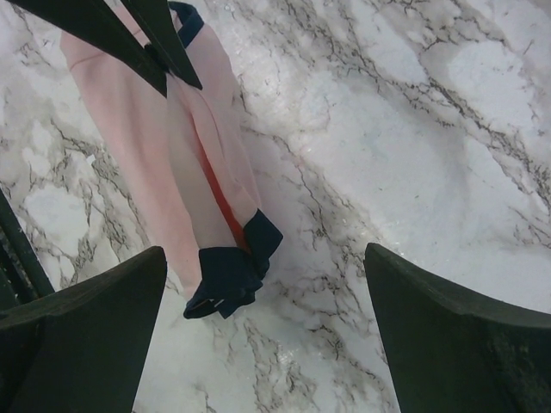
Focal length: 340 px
1. Say the depth of the spot at [457, 323].
A: 13.1 cm
B: 7.2 cm
C: 4.0 cm
B
2. Would the spot at [429, 83] be more than 12 cm from the camera in this shot?
A: Yes
B: No
A
3. What's the range from the camera to the spot at [141, 22]?
A: 11.1 cm
B: 23.4 cm
C: 5.2 cm
A
4. I want to know how far the spot at [245, 311] is from the camera.
A: 14.9 cm
B: 6.2 cm
C: 23.0 cm
D: 9.6 cm
C
5. Which is the closer of the two, the spot at [510, 298] or the spot at [199, 235]?
A: the spot at [199, 235]
B: the spot at [510, 298]
A
